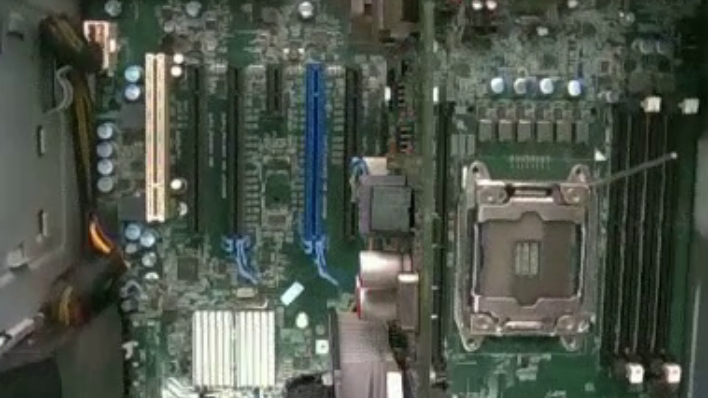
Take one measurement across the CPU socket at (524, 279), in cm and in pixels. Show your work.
Real size ≈ 8.3 cm
Edges: (523, 334), (526, 181)
Size in the image = √((526 − 523)² + (334 − 181)²) = 153 px
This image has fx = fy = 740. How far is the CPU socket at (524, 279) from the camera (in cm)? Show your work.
Depth = focal length × real size / size in the image = 740 × 8.3 / 153 = 40.1 cm
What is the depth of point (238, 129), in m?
0.389
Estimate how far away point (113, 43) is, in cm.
36.5
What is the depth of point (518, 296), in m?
0.399
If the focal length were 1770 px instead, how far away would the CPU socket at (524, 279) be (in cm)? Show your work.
Depth = focal length × real size / size in the image = 1770 × 8.3 / 153 = 96.0 cm
